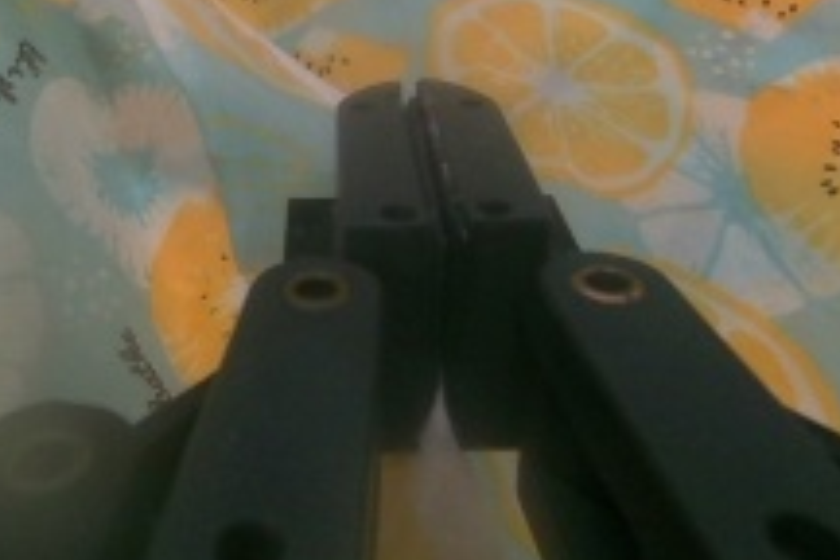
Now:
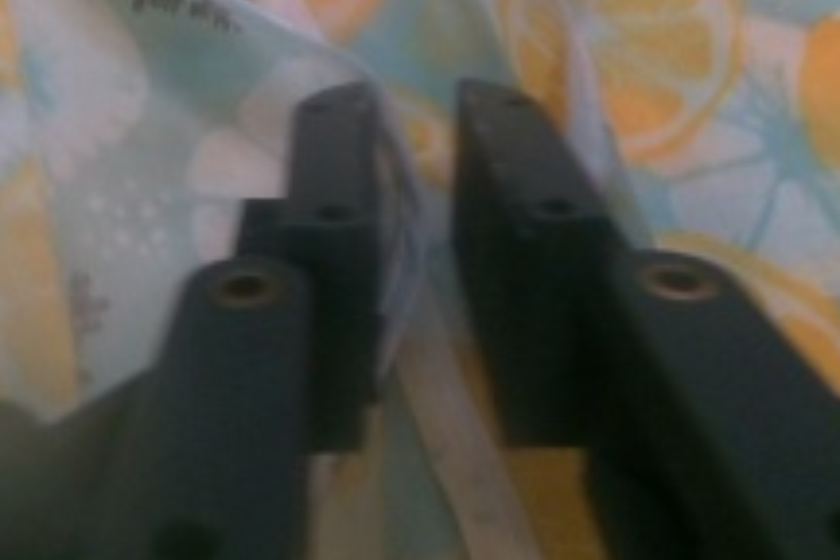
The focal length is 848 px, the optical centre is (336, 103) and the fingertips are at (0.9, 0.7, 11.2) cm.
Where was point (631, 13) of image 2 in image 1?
[603, 83]
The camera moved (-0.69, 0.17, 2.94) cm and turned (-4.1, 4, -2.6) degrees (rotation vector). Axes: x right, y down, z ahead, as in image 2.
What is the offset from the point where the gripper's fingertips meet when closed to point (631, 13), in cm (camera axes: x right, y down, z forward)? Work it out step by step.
Match in image 1: (603, 83)
Lens distortion: small
Corrected for the turn = (603, 83) rotated by (4.1, -4, 2.6) degrees = (542, 34)
Shift in x = 542 - 631 = -89 px
Pixels from centre = 542 - 336 = 206 px
Depth = (focal length * move right - pixels from centre * move ahead) / shift = (848 * (-0.69) - 206 * 2.94) / (-89) = (-585.12 - 605.64) / (-89) = -1190.76 / (-89) = 13.4 cm
Right of the camera = (x - centre x) * depth / focal length = (631 - 336) * 13.4 / 848 = 4.7 cm
Down from the camera = (y - centre y) * depth / focal length = (13 - 103) * 13.4 / 848 = -1.4 cm
From the fingertips = (right, down, depth) - fingertips = (4.7, -1.4, 13.4) - (0.9, 0.7, 11.2) = (3.8, -2.1, 2.2) cm
Between the fingers? no
